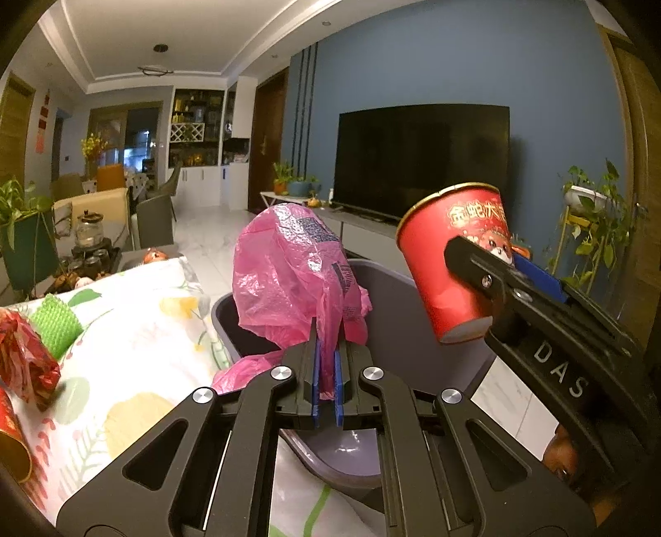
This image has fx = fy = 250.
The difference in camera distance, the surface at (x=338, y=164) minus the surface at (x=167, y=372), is one thousand eight hundred seventy-nine millimetres.
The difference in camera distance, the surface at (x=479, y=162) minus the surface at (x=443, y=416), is one thousand ninety-five millimetres.
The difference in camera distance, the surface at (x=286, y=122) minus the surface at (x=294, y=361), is two thousand seven hundred seventy-nine millimetres.
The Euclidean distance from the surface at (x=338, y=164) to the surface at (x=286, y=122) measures one thousand four hundred fourteen millimetres.
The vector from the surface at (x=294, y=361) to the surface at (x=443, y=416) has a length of fifty-seven millimetres.
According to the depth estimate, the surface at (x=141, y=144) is three thousand two hundred twelve millimetres from the camera.
